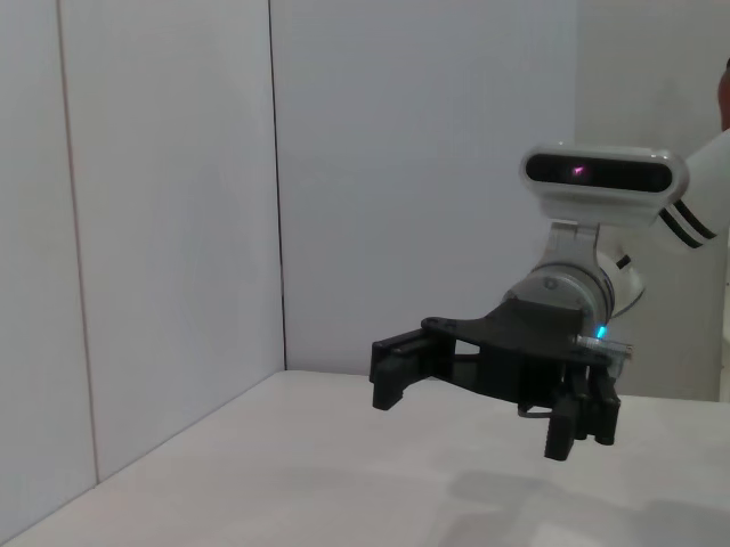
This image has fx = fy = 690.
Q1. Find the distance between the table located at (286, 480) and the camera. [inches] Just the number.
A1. 24.3

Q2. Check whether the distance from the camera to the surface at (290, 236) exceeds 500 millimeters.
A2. yes

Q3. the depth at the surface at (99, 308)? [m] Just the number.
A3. 0.600

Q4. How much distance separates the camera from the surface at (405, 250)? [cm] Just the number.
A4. 90.8

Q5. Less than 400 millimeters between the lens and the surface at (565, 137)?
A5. no

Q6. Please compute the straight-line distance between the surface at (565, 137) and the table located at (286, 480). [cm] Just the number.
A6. 53.1

